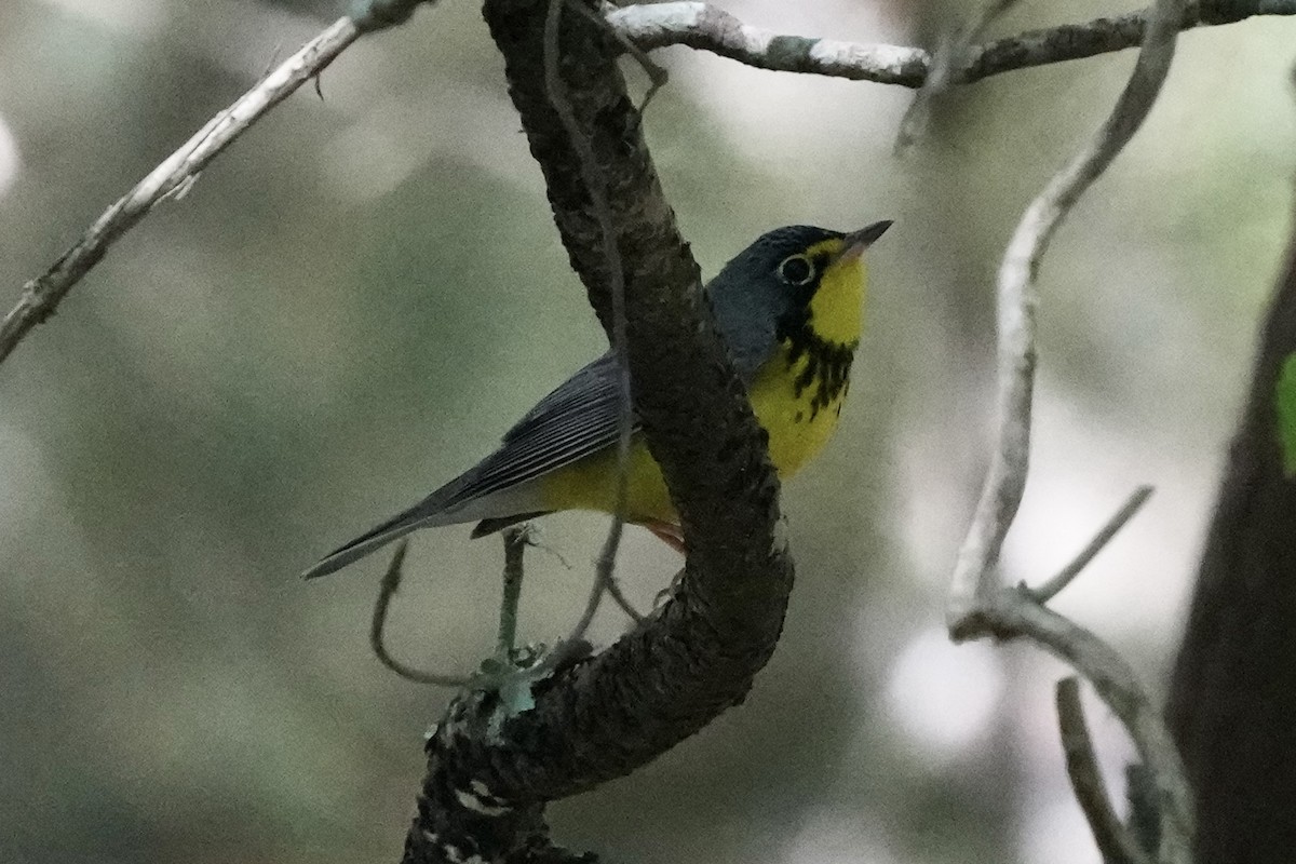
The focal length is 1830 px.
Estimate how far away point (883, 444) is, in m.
0.405
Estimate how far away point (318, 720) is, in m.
0.389
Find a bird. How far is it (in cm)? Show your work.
Position in the image: (578, 416)
Edges: (309, 577), (889, 225)
Apparent size = sqrt((889 - 309)^2 + (577 - 225)^2) = 678 px
Real size ≈ 12.6 cm
Depth = focal length * real size / apparent size = 1830 * 12.6 / 678 = 34.0 cm
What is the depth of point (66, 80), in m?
0.379
